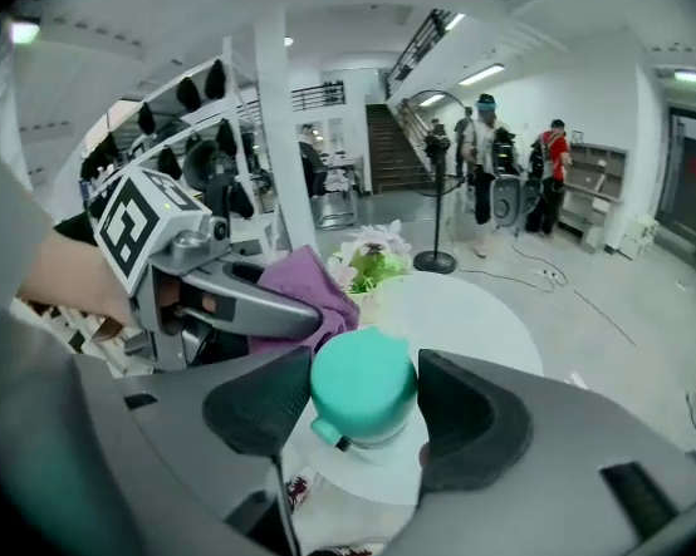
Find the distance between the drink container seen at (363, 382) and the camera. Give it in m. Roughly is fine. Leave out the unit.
0.09

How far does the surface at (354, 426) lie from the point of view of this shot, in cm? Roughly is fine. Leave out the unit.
8

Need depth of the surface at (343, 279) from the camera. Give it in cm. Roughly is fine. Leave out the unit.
34

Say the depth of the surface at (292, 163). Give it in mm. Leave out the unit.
1570

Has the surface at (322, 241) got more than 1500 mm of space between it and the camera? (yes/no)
yes

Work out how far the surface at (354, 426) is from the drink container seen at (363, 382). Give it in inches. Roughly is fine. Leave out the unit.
1

